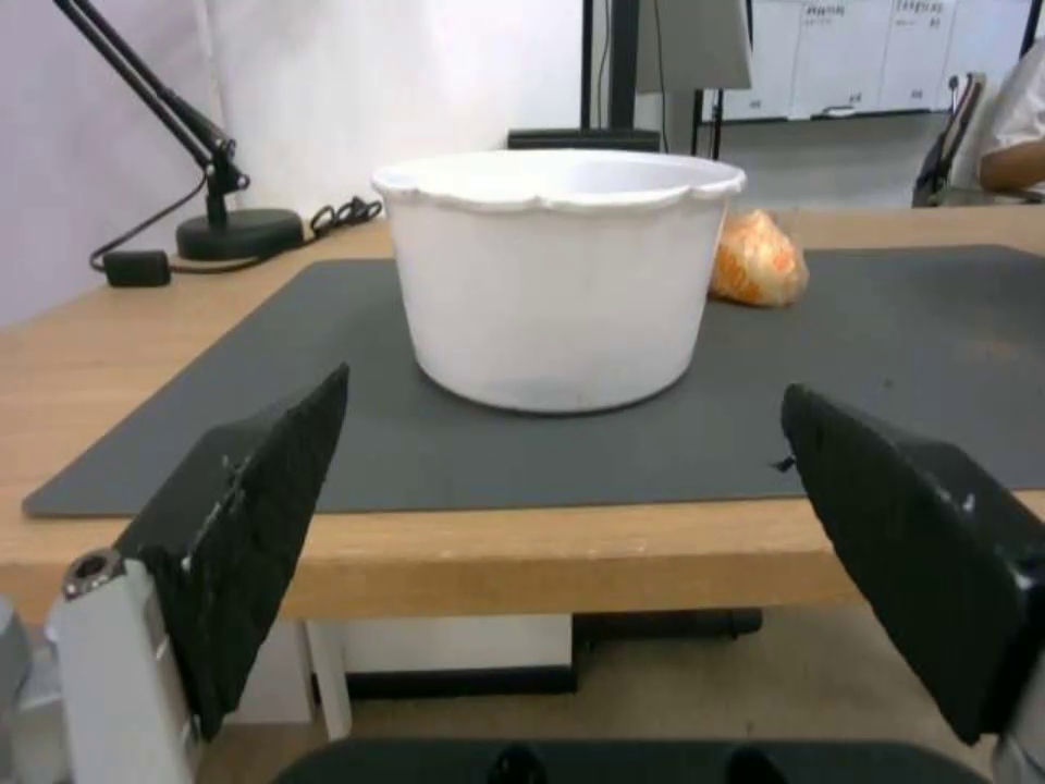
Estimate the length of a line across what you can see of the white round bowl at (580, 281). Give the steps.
Real size ≈ 18.3 cm
Endpoints: (400, 281), (709, 281)
Apparent size = 709 − 400 = 309 px
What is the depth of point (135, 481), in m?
0.263
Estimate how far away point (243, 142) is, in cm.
82.0
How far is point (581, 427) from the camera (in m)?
0.297
